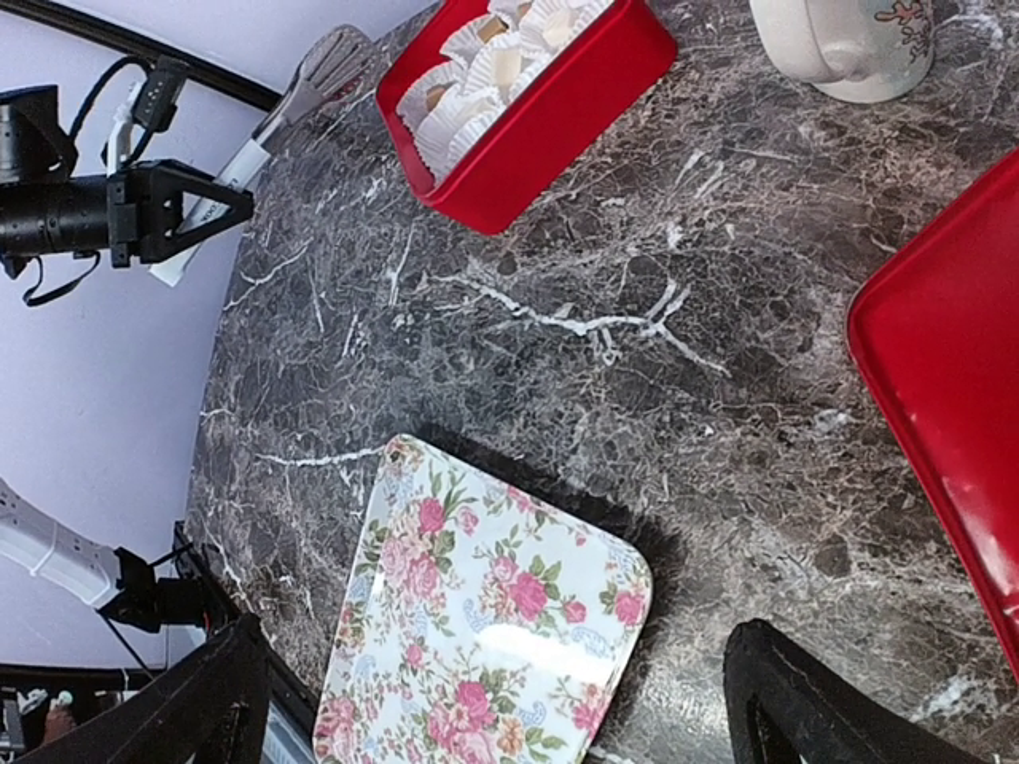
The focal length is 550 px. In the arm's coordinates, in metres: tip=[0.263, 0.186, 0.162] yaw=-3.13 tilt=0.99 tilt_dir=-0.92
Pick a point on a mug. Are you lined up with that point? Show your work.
Mug: at (865, 51)
Going straight down, the gripper lands at: (745, 581)
Error right in the picture ≈ 0.105 m
Error up in the picture ≈ 0.193 m
Picture right, in the arm's axes = (cos(yaw), sin(yaw)) = (cos(-3.13), sin(-3.13)) = (-1.000, -0.012)
Picture up, in the arm's axes = (-sin(yaw), cos(yaw)) = (0.012, -1.000)
Move = error right × picture right + error up × picture up = 0.105 × (-1.000, -0.012) + 0.193 × (0.012, -1.000) = (-0.103, -0.194) m
Target = tip + move = (0.263, 0.186) + (-0.103, -0.194) = (0.160, -0.008) m
Distance to move = √((-0.103)² + (-0.194)²) = 0.220 m
Lined up (within 0.02 m)? 0.220 ≥ 0.02, so no
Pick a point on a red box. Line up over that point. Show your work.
Red box: at (624, 51)
Going straight down, the gripper lands at: (745, 581)
Error right in the picture ≈ -0.008 m
Error up in the picture ≈ 0.273 m
Picture right, in the arm's axes = (cos(yaw), sin(yaw)) = (cos(-3.13), sin(-3.13)) = (-1.000, -0.012)
Picture up, in the arm's axes = (-sin(yaw), cos(yaw)) = (0.012, -1.000)
Move = error right × picture right + error up × picture up = -0.008 × (-1.000, -0.012) + 0.273 × (0.012, -1.000) = (0.011, -0.273) m
Target = tip + move = (0.263, 0.186) + (0.011, -0.273) = (0.274, -0.087) m
Distance to move = √(0.011² + (-0.273)²) = 0.273 m
Lined up before the move (within 0.02 m)? 0.273 ≥ 0.02, so no
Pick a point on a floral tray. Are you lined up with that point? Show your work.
Floral tray: at (494, 613)
Going straight down, the gripper lands at: (745, 581)
Error right in the picture ≈ -0.141 m
Error up in the picture ≈ -0.019 m
Picture right, in the arm's axes = (cos(yaw), sin(yaw)) = (cos(-3.13), sin(-3.13)) = (-1.000, -0.012)
Picture up, in the arm's axes = (-sin(yaw), cos(yaw)) = (0.012, -1.000)
Move = error right × picture right + error up × picture up = -0.141 × (-1.000, -0.012) + (-0.019) × (0.012, -1.000) = (0.141, 0.021) m
Target = tip + move = (0.263, 0.186) + (0.141, 0.021) = (0.404, 0.207) m
Distance to move = √(0.141² + 0.021²) = 0.143 m
Lined up (within 0.02 m)? 0.143 ≥ 0.02, so no
